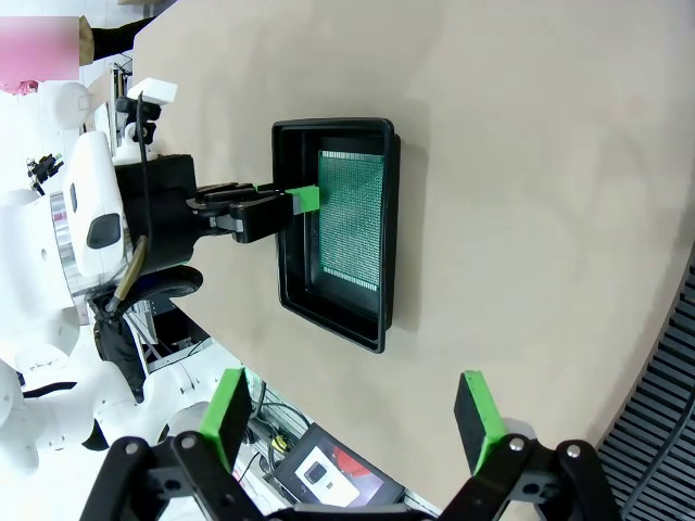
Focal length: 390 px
the spot at pixel (x=311, y=330) depth from viewpoint	17.3 inches
the spot at pixel (x=545, y=68) depth (from camera)	7.6 inches
lens-to-spot at pixel (x=623, y=91) distance	6.4 inches
estimated depth of the spot at pixel (x=551, y=116)	7.9 inches
